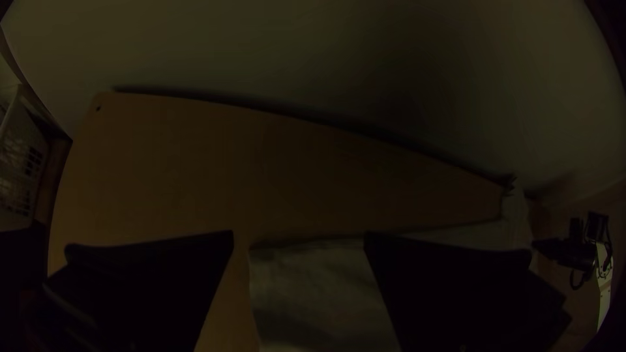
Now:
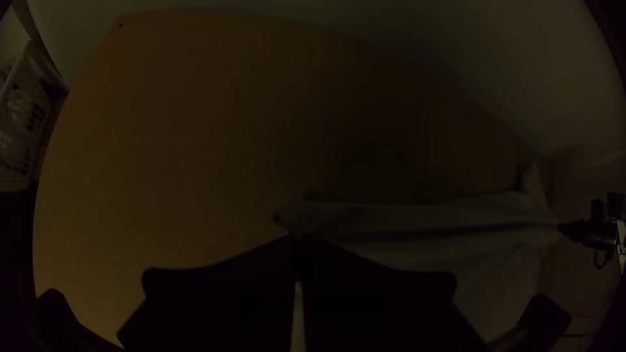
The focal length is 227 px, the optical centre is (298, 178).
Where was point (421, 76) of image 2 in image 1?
[412, 160]
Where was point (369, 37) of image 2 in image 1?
[358, 118]
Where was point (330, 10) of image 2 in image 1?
[314, 93]
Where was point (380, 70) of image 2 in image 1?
[366, 166]
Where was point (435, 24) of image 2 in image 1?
[432, 104]
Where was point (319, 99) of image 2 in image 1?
[296, 218]
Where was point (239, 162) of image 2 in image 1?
[222, 287]
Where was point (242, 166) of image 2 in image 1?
[224, 291]
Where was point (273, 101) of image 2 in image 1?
[250, 225]
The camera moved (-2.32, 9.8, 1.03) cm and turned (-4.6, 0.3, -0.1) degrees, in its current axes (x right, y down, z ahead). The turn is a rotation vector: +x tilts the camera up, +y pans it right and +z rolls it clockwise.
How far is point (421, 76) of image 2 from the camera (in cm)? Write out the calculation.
Same point in image 1: (412, 160)
Lens distortion: too large to triangulate
Estimated depth ≈ 25.8 cm
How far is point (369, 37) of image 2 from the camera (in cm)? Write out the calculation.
Same point in image 1: (358, 118)
Lens distortion: too large to triangulate
Estimated depth ≈ 25.6 cm
